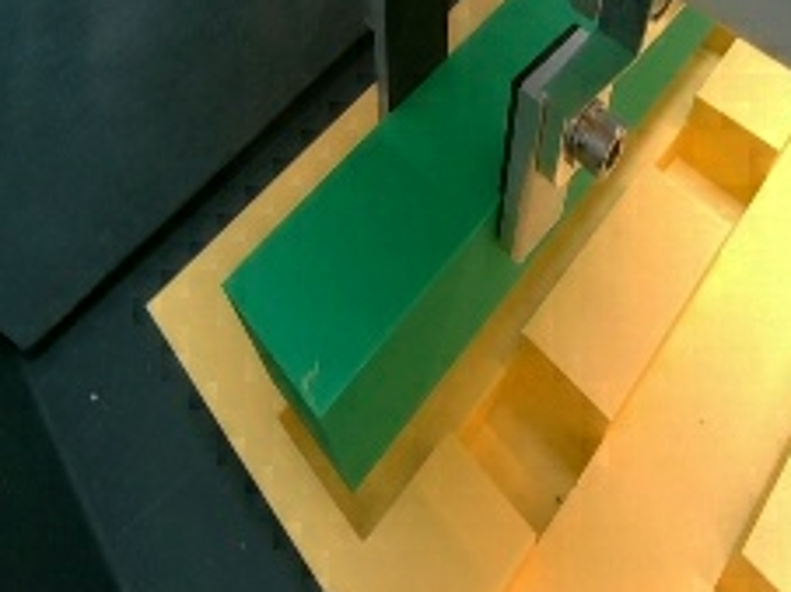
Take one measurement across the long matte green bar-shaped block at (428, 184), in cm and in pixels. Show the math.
Physical size ≈ 5.3 cm
Edge pixels: (376, 133), (521, 275)
Apparent size = √((521 - 376)² + (275 - 133)²) = 203 px
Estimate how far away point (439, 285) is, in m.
0.126
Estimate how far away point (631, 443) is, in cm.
16.2
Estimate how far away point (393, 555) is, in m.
0.147
